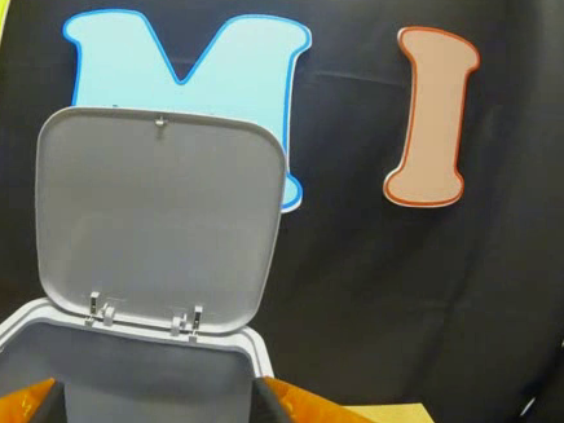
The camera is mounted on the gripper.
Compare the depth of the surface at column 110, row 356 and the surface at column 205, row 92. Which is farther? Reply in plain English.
The surface at column 205, row 92 is more distant.
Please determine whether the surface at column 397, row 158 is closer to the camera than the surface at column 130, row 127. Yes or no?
no
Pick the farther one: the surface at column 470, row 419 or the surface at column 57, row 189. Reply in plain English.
The surface at column 470, row 419 is deeper.
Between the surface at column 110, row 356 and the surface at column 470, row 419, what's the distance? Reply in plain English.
68.3 centimeters
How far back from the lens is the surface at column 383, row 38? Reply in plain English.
The depth is 54.5 centimeters.
